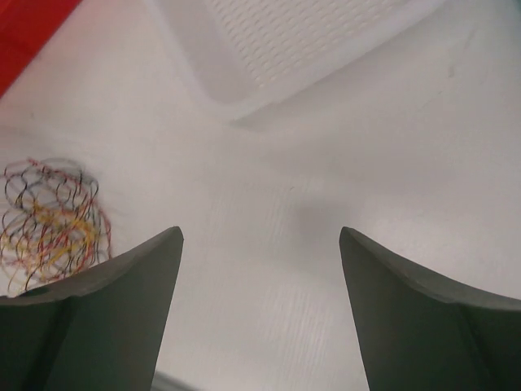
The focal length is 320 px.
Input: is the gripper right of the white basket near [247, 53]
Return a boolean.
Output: True
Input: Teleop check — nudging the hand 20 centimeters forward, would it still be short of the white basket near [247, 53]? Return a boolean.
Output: True
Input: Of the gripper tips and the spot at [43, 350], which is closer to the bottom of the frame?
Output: The spot at [43, 350]
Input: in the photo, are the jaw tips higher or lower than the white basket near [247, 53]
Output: Lower
